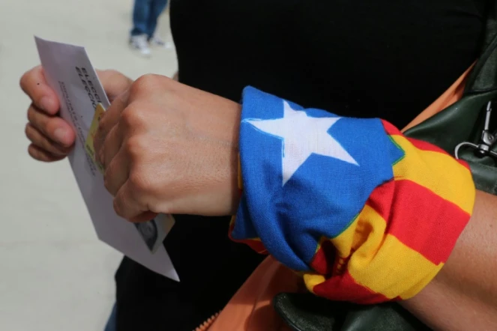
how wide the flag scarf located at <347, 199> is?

5.5 in

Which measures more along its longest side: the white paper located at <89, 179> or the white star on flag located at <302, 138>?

the white paper

